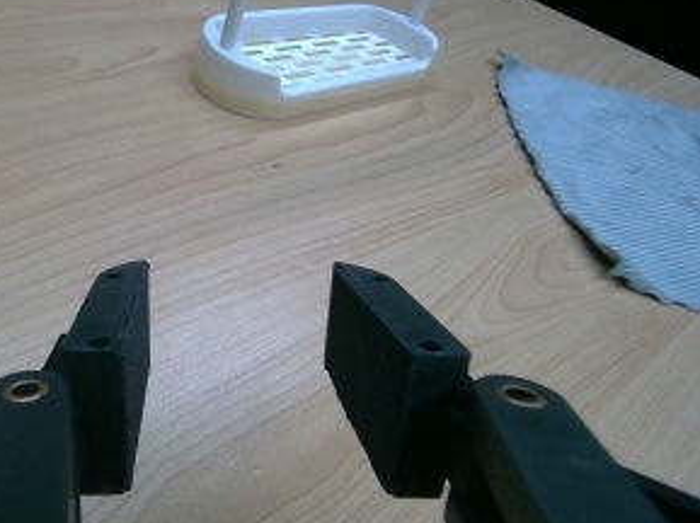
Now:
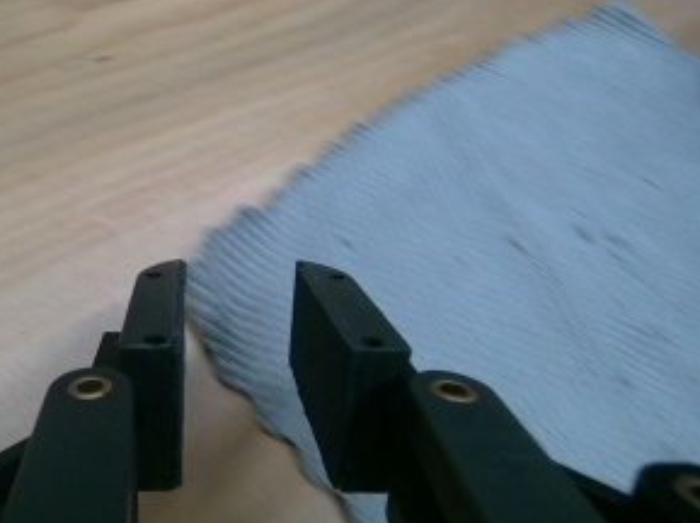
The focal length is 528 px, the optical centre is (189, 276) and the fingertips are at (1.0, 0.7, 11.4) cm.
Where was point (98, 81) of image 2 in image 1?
[277, 178]
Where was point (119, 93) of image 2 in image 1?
[293, 187]
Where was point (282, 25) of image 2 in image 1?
[387, 152]
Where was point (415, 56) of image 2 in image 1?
[478, 179]
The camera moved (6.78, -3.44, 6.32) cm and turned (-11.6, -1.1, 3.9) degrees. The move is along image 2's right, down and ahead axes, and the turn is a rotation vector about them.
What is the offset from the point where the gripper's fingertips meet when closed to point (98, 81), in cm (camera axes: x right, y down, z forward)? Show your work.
Match in image 1: (277, 178)
Lens distortion: small
With the camera's turn undone = (277, 178) rotated by (11.6, 1.1, -3.9) degrees = (282, 54)
Disparity in x = 282 - 98 = 184 px
Pixels from centre = 282 - 189 = 93 px
Depth = (focal length · move right - pixels from centre · move ahead) / disparity = (528 · 6.78 - 93 · 6.32) / 184 = (3579.84 - 587.76) / 184 = 2992.08 / 184 = 16.3 cm
Right of the camera = (x - centre x) · depth / focal length = (98 - 189) · 16.3 / 528 = -2.8 cm
Down from the camera = (y - centre y) · depth / focal length = (81 - 276) · 16.3 / 528 = -6.0 cm
Offset = (right, down, depth) - fingertips = (-2.8, -6.0, 16.3) - (1.0, 0.7, 11.4) = (-3.8, -6.7, 4.9) cm
If I closed now, would that point be between the fingertips? no
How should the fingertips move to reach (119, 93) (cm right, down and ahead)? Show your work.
Match in image 1: (293, 187)
Lens distortion: small
With the camera's turn undone = (293, 187) rotated by (11.6, 1.1, -3.9) degrees = (300, 63)
Disparity in x = 300 - 119 = 181 px
Pixels from centre = 300 - 189 = 111 px
Depth = (focal length · move right - pixels from centre · move ahead) / disparity = (528 · 6.78 - 111 · 6.32) / 181 = (3579.84 - 701.52) / 181 = 2878.32 / 181 = 15.9 cm
Right of the camera = (x - centre x) · depth / focal length = (119 - 189) · 15.9 / 528 = -2.1 cm
Down from the camera = (y - centre y) · depth / focal length = (93 - 276) · 15.9 / 528 = -5.5 cm
Offset = (right, down, depth) - fingertips = (-2.1, -5.5, 15.9) - (1.0, 0.7, 11.4) = (-3.1, -6.2, 4.5) cm
If I closed now, would that point be between the fingertips? no
